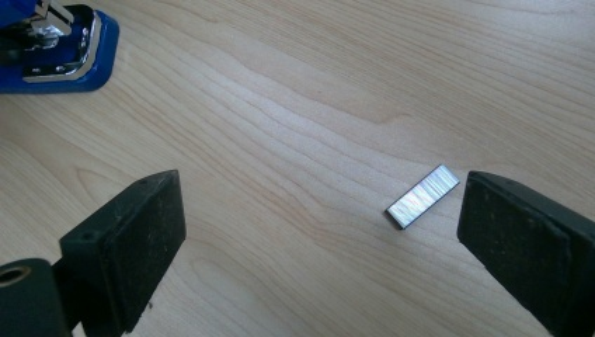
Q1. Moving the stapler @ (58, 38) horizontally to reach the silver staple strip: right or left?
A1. right

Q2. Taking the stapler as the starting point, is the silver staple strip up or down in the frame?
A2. down

